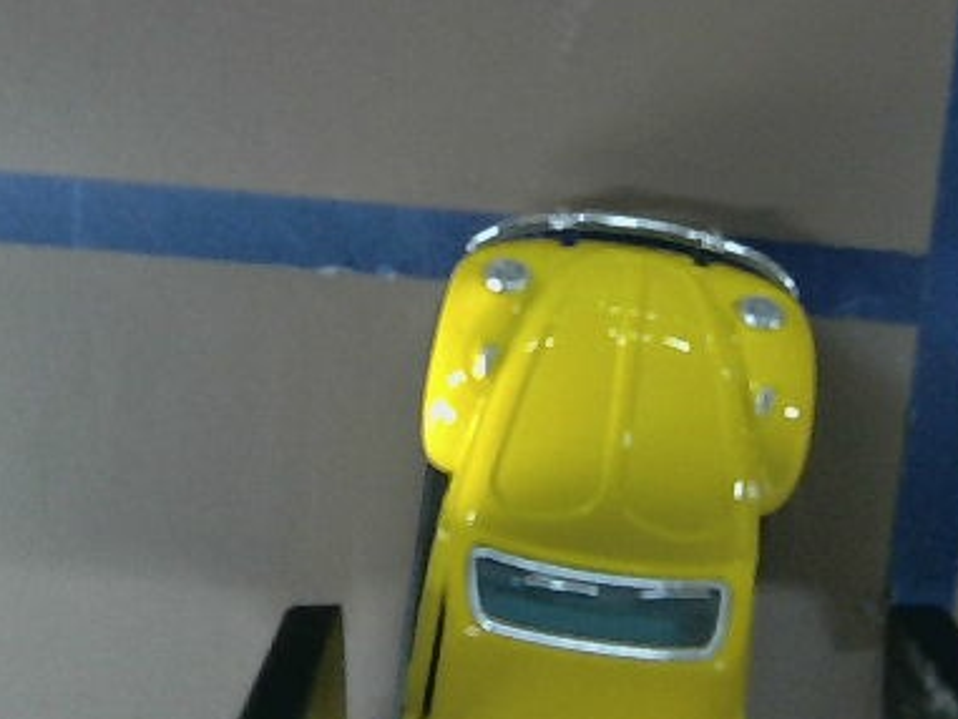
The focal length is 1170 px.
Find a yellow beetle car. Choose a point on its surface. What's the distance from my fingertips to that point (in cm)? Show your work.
Where the fingertips would meet: pixel (610, 656), depth ≈ 16.0 cm
Yellow beetle car: pixel (622, 360), depth ≈ 13.7 cm
Ahead = object depth − fingertip depth = 13.7 − 16.0 = -2.3 cm
Right of the fingertips ≈ 0.0 cm
Down from the fingertips ≈ -4.3 cm
Distance = √(ahead² + right² + down²) = √((-2.3)² + 0.0² + (-4.3)²) = 4.9 cm
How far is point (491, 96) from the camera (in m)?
0.16
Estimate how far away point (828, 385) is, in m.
0.16
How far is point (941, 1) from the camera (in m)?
0.16
